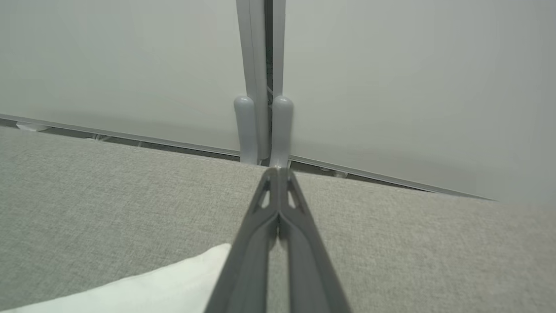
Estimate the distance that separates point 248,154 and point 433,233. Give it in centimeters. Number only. 41.1
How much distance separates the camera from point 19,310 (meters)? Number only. 0.127
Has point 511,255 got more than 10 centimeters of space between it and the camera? Yes
